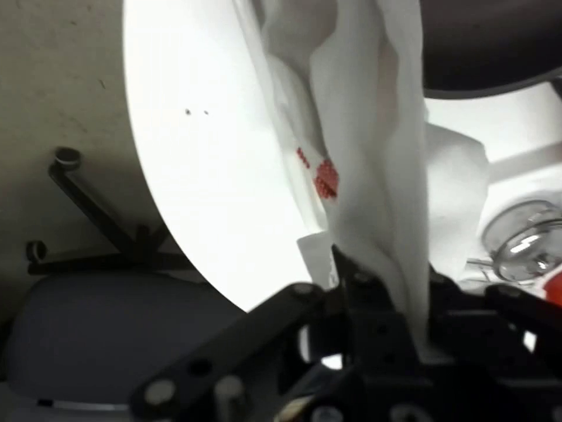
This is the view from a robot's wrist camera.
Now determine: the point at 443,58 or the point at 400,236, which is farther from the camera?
The point at 443,58 is the more distant one.
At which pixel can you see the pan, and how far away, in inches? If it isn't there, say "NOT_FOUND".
503,47, 11.7 in
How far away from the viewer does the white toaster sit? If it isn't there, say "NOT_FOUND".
NOT_FOUND
